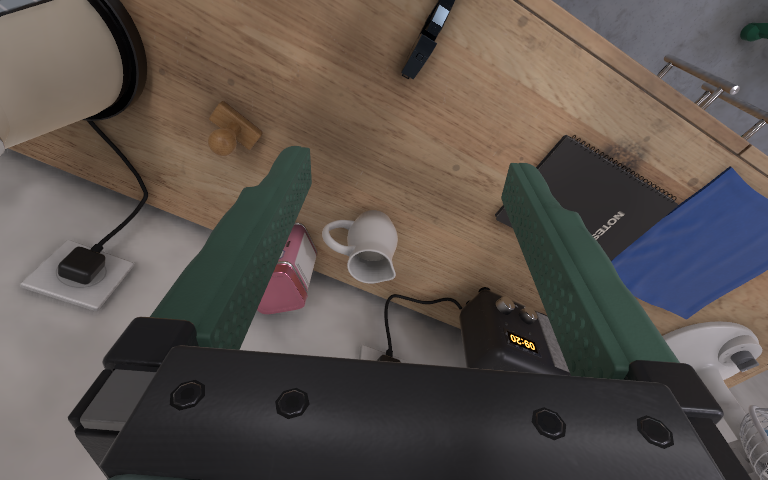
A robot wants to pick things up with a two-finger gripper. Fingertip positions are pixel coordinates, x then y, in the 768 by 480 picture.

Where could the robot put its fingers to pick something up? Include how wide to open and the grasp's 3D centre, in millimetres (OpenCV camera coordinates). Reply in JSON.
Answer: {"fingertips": [[402, 45], [432, 63]], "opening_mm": 41, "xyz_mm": [39, -214, 458]}

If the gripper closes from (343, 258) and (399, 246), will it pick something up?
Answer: Yes

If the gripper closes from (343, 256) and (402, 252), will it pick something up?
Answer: Yes

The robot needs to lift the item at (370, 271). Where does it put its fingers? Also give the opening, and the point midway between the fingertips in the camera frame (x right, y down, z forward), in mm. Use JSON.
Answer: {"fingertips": [[342, 259], [400, 243]], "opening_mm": 89, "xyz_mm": [-19, 17, 561]}

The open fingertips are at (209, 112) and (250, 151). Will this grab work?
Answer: Yes

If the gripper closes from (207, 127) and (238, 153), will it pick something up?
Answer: Yes

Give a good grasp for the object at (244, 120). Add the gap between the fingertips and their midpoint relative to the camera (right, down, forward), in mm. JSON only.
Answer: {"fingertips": [[206, 117], [247, 153]], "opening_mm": 61, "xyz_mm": [-192, -128, 485]}

